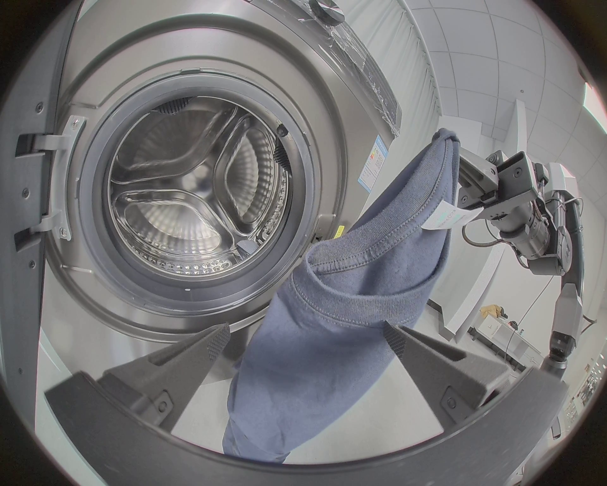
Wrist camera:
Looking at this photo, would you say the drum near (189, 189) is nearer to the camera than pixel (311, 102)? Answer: no
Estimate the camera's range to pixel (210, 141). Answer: about 13.5 inches
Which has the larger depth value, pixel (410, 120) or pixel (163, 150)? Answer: pixel (410, 120)
